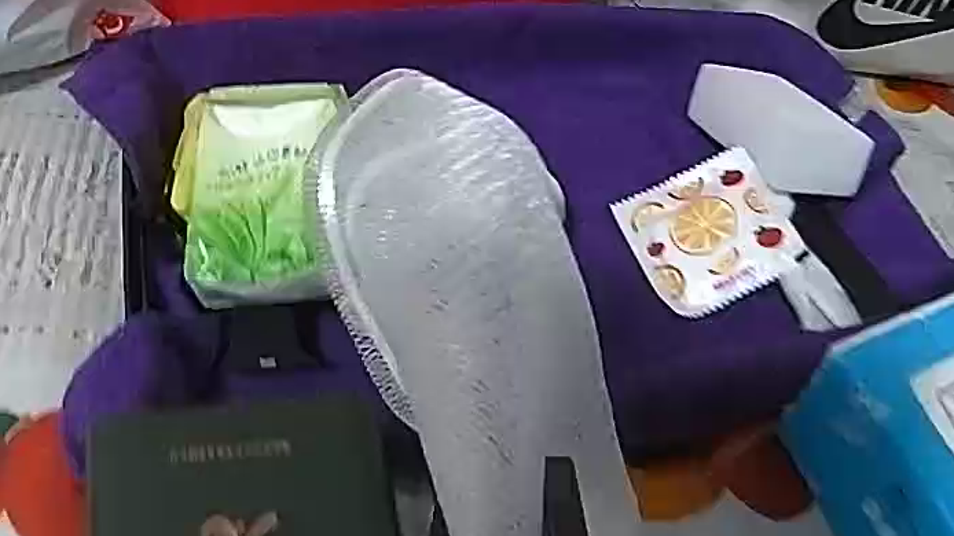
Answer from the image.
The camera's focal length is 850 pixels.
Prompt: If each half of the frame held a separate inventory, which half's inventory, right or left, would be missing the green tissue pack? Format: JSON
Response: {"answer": "right"}

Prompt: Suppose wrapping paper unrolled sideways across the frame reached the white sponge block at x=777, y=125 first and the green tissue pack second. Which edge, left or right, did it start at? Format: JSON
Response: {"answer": "right"}

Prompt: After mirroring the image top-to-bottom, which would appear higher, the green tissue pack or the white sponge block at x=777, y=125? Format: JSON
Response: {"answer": "the green tissue pack"}

